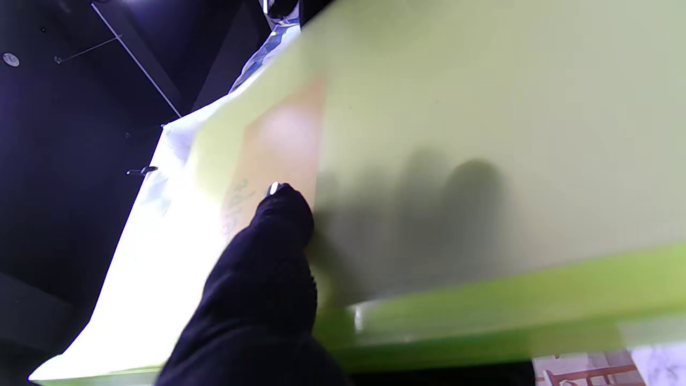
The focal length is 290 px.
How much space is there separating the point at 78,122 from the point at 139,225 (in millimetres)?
2077

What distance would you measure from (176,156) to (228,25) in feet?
9.91

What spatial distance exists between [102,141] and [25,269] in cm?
106.0

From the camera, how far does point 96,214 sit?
215.6 cm

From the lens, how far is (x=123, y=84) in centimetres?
259.7

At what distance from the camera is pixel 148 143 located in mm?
2591

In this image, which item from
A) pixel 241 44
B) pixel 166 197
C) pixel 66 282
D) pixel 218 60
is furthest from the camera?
pixel 241 44

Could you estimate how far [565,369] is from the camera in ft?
1.65

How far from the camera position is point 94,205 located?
216.0 cm

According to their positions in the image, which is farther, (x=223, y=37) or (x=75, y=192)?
(x=223, y=37)

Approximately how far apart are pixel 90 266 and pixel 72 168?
72.4cm

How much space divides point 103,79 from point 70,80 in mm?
245

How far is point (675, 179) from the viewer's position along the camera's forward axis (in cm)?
6.8

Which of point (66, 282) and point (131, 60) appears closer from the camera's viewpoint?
point (66, 282)

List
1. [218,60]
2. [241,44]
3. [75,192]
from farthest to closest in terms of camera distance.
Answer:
[241,44] > [218,60] > [75,192]

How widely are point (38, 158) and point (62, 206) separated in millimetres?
354

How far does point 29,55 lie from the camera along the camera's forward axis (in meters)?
2.07

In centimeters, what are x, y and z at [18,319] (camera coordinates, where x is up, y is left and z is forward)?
(-67.0, 187.4, 168.1)

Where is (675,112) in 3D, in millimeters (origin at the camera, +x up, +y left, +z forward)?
(24, -88, 74)

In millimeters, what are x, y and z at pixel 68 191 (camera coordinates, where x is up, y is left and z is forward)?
(99, 1903, 2050)

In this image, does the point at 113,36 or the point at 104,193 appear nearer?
the point at 104,193

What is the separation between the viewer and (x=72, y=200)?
6.753 ft

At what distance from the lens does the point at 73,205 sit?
2057mm
